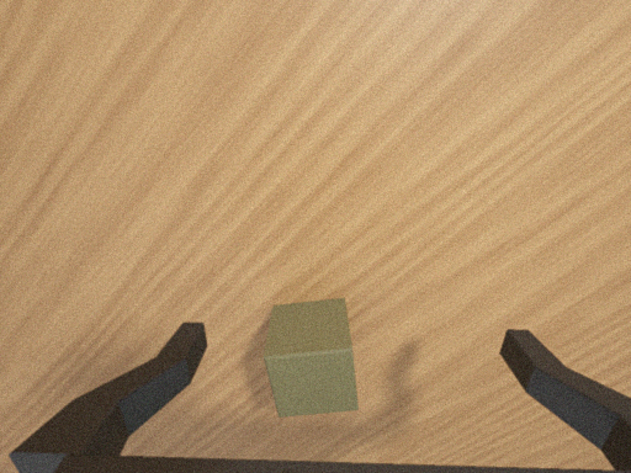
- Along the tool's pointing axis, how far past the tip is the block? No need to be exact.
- 1 cm.
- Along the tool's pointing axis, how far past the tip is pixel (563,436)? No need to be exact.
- 5 cm.
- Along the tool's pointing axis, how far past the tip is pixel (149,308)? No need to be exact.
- 5 cm.
